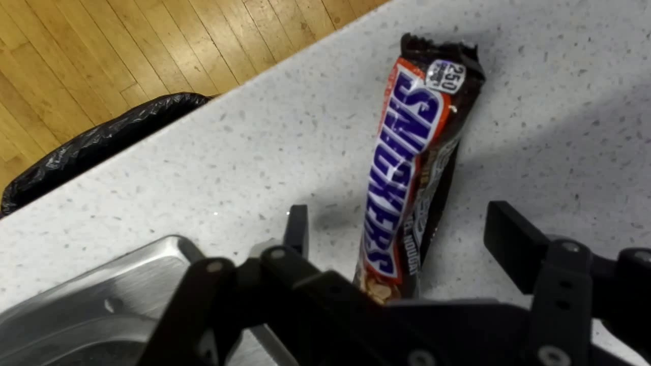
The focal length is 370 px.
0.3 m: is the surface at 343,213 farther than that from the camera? no
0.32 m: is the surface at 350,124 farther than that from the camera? no
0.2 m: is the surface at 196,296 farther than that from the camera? no
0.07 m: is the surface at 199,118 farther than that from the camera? yes
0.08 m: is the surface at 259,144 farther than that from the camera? yes
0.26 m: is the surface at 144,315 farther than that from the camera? no
